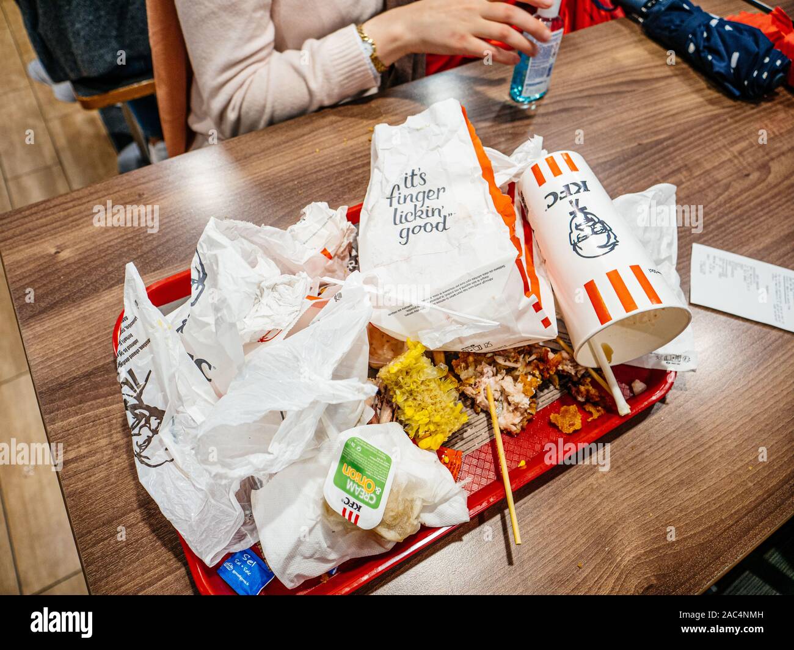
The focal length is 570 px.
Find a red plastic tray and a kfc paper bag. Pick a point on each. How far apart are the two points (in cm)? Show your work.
Red plastic tray: at (470, 467), depth ≈ 47.8 cm
Kfc paper bag: at (446, 240), depth ≈ 45.9 cm
Offset across the image ≈ 19.0 cm
Depth offset = 47.8 - 45.9 = 1.9 cm
Total distance = √(offset across the image² + depth offset²) = √(19.0² + 1.9²) = 19.1 cm
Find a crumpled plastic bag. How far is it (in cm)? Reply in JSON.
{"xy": [228, 340], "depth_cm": 40.9}
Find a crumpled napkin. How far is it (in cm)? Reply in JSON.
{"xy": [334, 536], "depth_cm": 40.4}
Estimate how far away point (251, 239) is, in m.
0.48
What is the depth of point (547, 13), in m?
0.59
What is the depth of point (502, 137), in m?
0.67
